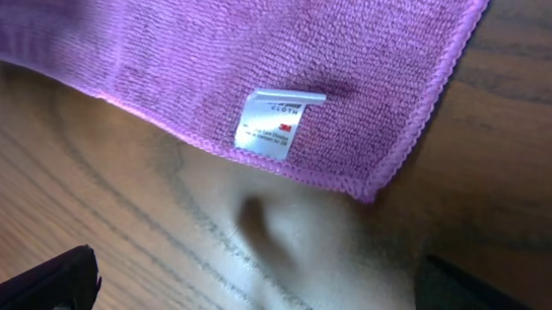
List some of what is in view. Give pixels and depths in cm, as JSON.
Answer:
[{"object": "cloth", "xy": [217, 47], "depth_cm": 12.4}, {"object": "white label", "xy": [273, 124], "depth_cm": 11.0}]

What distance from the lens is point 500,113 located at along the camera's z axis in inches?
3.74

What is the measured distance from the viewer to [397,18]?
0.329 feet

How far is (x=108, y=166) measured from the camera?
0.157m

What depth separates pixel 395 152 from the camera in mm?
100

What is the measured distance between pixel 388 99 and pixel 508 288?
6.2cm

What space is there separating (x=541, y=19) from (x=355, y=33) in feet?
0.155

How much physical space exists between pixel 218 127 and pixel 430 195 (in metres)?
0.072

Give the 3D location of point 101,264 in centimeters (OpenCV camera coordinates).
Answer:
(-8.7, 5.5, 15.9)

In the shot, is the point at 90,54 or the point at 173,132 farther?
the point at 90,54

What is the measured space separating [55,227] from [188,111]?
0.117 metres

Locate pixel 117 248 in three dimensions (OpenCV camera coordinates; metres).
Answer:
(-0.077, 0.046, 0.154)

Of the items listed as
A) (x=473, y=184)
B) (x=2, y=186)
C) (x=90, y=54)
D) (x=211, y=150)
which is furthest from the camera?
(x=2, y=186)

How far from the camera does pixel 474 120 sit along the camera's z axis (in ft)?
0.320

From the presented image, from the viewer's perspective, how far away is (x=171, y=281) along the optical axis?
0.461 feet

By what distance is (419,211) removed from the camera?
10.3 cm

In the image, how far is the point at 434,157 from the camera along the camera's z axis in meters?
0.101

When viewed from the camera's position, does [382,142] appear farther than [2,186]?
No
